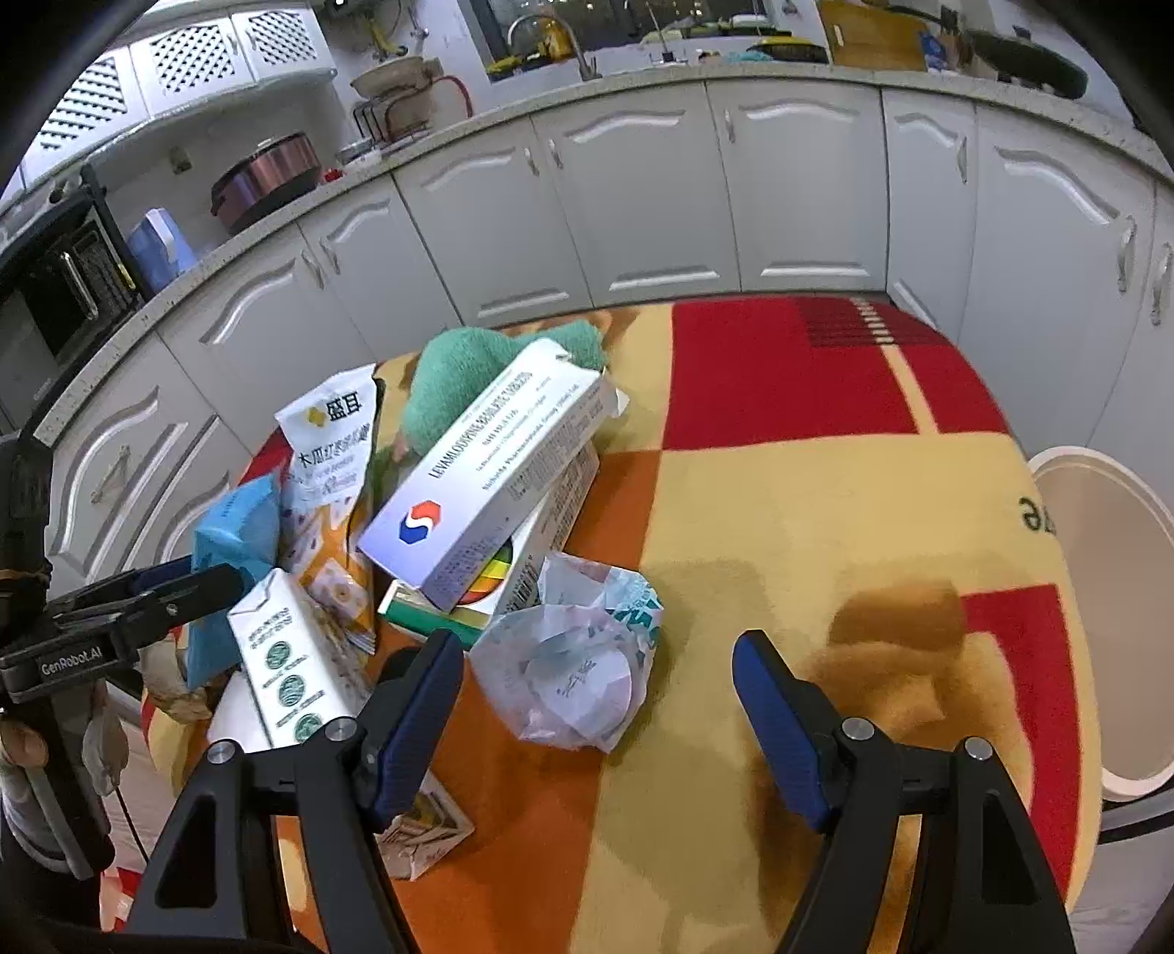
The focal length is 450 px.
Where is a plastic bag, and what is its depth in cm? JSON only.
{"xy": [564, 674], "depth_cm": 12.8}
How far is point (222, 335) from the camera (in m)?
0.578
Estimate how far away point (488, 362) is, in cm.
19.5
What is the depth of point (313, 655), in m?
0.123
